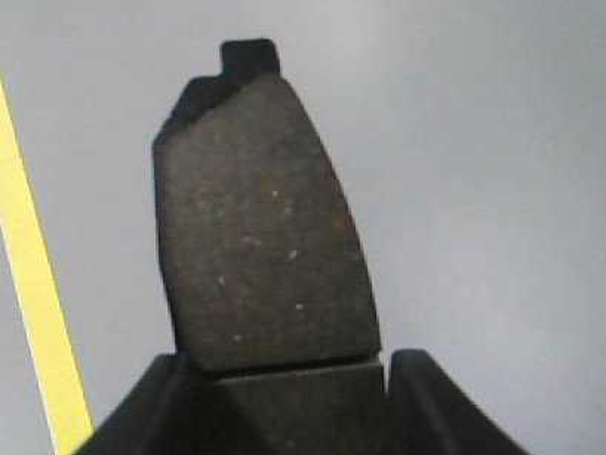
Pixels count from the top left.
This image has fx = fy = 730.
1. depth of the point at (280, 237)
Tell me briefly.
I'd say 119 mm.
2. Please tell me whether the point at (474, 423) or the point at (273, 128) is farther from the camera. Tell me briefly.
My answer is the point at (273, 128).
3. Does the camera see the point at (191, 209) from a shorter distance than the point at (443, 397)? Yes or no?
No
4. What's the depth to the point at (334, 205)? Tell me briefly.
Looks like 122 mm.
